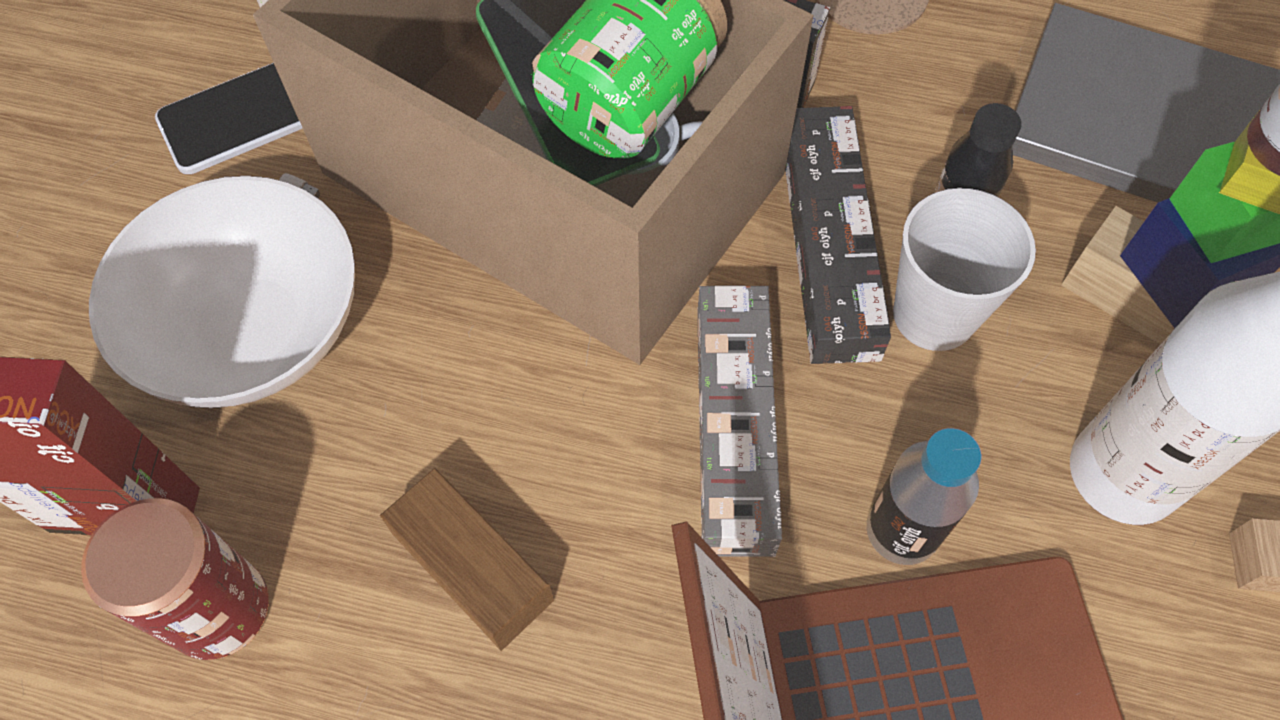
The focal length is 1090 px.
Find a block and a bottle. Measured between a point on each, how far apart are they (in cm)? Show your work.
Block: at (468, 558), depth ≈ 67.3 cm
Bottle: at (925, 497), depth ≈ 62.2 cm
Difference across the image ≈ 27.2 cm
Depth difference = 67.3 − 62.2 = 5.1 cm
Total distance = √(difference across the image² + depth difference²) = √(27.2² + 5.1²) = 27.7 cm
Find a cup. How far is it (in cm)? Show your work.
Position in the image: (960, 260)
Opposite edges: (895, 321), (1007, 204)
Size in pixels = √((1007 − 895)² + (321 − 204)²) = 162 px
Real size ≈ 10.9 cm
Distance = focal length × real size / size in pixels = 1090 × 10.9 / 162 = 73.3 cm
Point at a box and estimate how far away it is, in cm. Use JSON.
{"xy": [1132, 103], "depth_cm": 85.5}
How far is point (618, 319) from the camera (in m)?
0.738
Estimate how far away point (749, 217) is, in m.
0.828
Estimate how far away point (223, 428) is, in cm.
75.8
